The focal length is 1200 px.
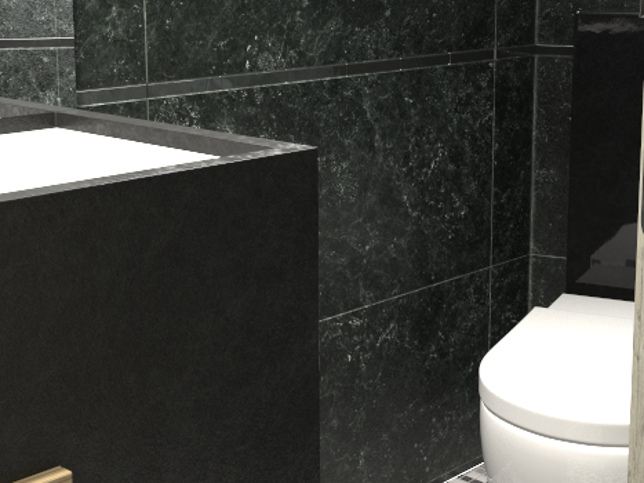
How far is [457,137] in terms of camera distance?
9.42 feet

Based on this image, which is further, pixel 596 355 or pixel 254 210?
pixel 596 355

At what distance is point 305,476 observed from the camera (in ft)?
5.72

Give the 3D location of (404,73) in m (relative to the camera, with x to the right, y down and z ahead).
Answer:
(0.19, -0.38, 2.70)

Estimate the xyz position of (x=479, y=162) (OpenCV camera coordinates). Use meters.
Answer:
(0.39, -0.20, 2.95)

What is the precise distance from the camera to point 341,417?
8.97ft

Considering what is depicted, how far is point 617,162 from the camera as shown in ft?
9.10

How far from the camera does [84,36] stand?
2.08 metres

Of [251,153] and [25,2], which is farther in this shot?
[25,2]

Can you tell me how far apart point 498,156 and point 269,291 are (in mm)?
1495

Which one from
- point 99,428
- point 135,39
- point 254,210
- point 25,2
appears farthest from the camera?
point 135,39

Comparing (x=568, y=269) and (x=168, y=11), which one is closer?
(x=168, y=11)

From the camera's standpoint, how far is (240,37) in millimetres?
2332

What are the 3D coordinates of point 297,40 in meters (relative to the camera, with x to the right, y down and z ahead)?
(-0.05, -0.41, 2.44)

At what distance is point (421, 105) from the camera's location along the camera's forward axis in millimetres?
2756

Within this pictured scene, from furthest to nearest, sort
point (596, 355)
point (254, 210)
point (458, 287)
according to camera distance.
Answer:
point (458, 287) > point (596, 355) > point (254, 210)

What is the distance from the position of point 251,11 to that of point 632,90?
3.07 feet

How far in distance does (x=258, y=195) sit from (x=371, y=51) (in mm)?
1097

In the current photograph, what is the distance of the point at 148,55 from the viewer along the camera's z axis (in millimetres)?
2182

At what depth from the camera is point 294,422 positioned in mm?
1708

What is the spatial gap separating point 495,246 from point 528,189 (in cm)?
19

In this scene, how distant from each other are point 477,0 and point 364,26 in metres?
0.40

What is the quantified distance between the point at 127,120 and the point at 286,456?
1.93ft
